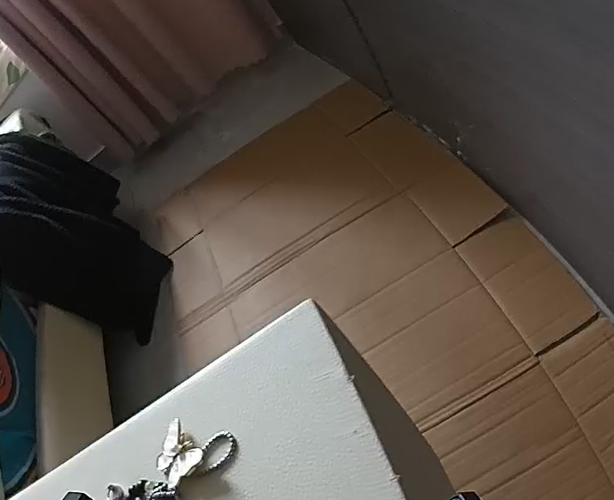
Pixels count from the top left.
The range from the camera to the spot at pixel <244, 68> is 157.9 centimeters.
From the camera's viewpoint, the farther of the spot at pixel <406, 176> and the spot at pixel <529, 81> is the spot at pixel <406, 176>.
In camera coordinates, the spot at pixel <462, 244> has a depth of 79.6 centimeters.
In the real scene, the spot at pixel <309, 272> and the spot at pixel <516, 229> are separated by 39.2 centimeters, point to point.
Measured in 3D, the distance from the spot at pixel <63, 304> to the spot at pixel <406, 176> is 72.9 centimeters.
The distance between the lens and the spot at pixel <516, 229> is 76.6 centimeters.
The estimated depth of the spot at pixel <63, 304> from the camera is 85.0 centimeters.
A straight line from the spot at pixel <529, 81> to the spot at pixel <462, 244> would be 34.5 centimeters long.
